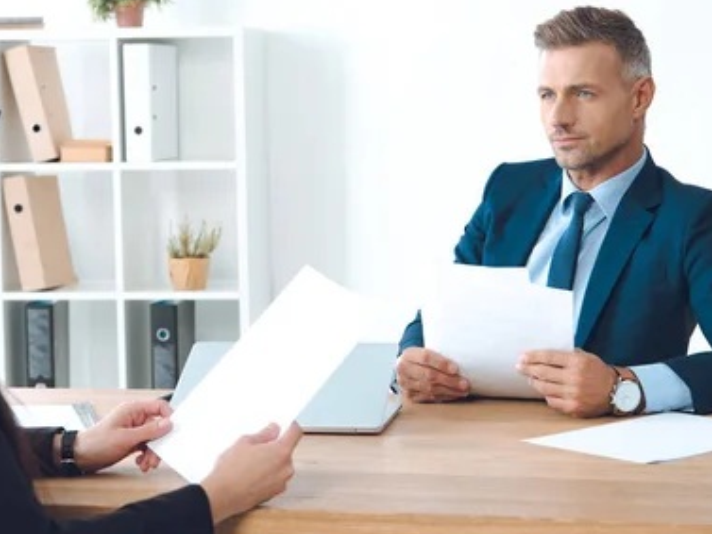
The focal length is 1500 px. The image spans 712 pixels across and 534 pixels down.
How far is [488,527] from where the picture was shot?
5.23 ft

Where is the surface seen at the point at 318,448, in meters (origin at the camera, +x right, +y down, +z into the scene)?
(-0.05, 0.24, 1.97)

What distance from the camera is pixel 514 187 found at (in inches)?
110

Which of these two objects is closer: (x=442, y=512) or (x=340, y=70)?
(x=442, y=512)

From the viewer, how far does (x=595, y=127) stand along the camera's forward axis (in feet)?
8.68

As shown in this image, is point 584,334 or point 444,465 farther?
point 584,334

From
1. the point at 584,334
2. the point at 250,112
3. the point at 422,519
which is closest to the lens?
the point at 422,519

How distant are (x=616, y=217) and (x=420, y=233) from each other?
1993 millimetres

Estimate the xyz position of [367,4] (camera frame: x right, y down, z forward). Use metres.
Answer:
(0.03, -0.79, 4.49)

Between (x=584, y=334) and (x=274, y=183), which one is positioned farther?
(x=274, y=183)

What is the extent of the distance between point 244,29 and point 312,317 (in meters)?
2.64

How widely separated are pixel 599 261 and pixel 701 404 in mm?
454

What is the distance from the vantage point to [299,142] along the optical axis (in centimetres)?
458

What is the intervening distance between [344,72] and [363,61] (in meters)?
0.07

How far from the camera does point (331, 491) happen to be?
1.73m

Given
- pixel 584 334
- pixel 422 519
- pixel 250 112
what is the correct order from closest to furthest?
pixel 422 519 → pixel 584 334 → pixel 250 112

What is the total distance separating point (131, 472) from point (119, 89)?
2732 mm

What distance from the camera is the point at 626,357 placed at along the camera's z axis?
8.34ft

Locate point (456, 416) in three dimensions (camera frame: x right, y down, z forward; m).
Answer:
(0.14, 0.21, 2.16)

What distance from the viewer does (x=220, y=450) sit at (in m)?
1.76

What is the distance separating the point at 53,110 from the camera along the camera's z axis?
14.7ft

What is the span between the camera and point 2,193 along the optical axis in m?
4.49

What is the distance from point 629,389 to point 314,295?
56cm
